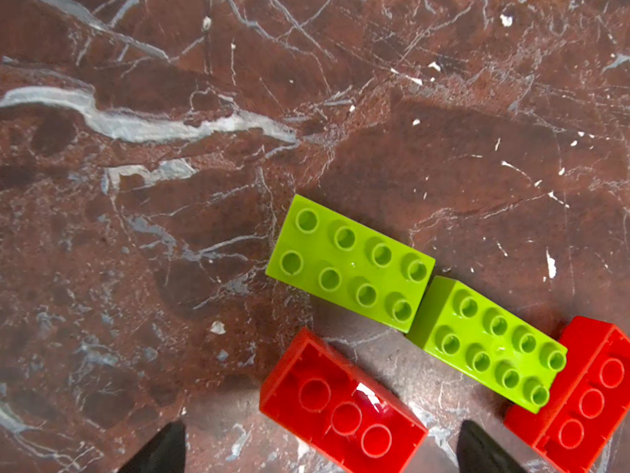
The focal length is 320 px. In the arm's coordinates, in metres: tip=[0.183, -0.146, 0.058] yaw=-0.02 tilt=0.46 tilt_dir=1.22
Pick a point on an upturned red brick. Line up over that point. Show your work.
Upturned red brick: pixel (342, 413)
Where the gripper would land: (303, 395)
Offset right in the image ≈ 0.016 m
Offset up in the image ≈ -0.009 m
Image right, in the arm's axes = (cos(yaw), sin(yaw)) = (cos(-0.02), sin(-0.02)) = (1.000, -0.020)
Image up, in the arm's axes = (-sin(yaw), cos(yaw)) = (0.020, 1.000)
Move = offset right · image right + offset up · image up = 0.016 · (1.000, -0.020) + (-0.009) · (0.020, 1.000) = (0.016, -0.009) m
New position = tip + move = (0.183, -0.146) + (0.016, -0.009) = (0.199, -0.155) m
Distance to move = √(0.016² + (-0.009)²) = 0.018 m
Lined up already (within 0.02 m)? 0.018 < 0.02, so yes
